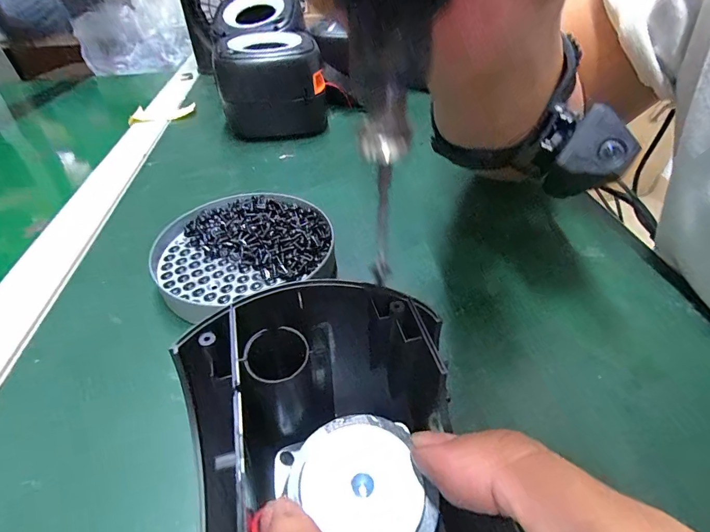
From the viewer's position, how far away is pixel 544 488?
88 millimetres

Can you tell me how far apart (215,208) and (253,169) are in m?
0.098

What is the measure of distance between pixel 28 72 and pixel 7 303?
0.939 metres

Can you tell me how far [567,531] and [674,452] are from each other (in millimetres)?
127

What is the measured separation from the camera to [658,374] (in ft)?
0.641

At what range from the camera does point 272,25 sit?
1.409 feet

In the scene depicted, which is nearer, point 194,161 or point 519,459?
point 519,459

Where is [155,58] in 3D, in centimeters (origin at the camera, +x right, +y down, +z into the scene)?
(-40.2, -41.8, 77.2)

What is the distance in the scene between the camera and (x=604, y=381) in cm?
19.1

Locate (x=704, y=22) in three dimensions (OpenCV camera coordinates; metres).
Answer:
(0.172, -0.120, 0.189)

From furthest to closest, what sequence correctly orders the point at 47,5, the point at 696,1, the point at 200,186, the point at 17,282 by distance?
the point at 47,5, the point at 200,186, the point at 17,282, the point at 696,1

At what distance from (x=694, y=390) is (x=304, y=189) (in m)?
0.289

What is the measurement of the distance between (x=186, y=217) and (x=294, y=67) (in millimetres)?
201

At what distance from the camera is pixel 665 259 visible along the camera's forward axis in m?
0.251

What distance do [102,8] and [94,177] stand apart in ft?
1.854

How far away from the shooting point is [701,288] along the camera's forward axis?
0.223 m

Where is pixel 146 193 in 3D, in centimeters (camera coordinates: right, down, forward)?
(-17.9, -6.3, 32.9)

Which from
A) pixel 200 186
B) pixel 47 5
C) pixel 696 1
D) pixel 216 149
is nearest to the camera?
pixel 696 1

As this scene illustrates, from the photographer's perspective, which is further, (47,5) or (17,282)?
(47,5)

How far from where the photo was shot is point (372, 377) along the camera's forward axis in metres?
0.160

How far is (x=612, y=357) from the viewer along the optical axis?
20.2 centimetres

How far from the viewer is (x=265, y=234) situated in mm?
250
